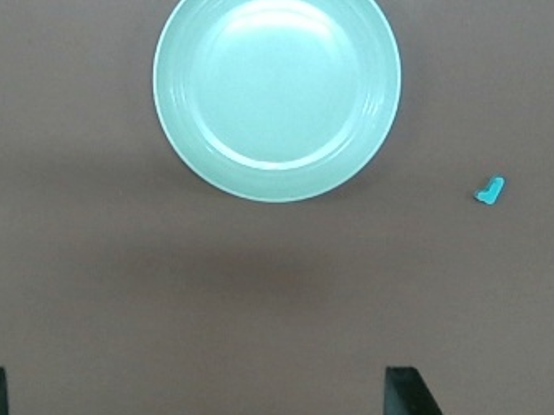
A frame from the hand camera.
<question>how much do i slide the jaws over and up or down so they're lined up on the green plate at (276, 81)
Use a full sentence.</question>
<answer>Move the gripper 41 millimeters to the right and 77 millimeters up.</answer>
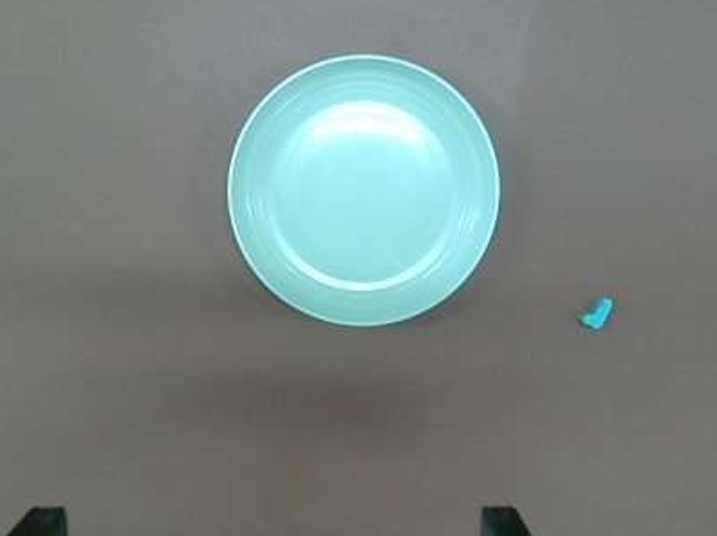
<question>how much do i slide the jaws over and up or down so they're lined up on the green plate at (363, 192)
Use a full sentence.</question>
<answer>Move the gripper 43 millimeters to the right and 79 millimeters up.</answer>
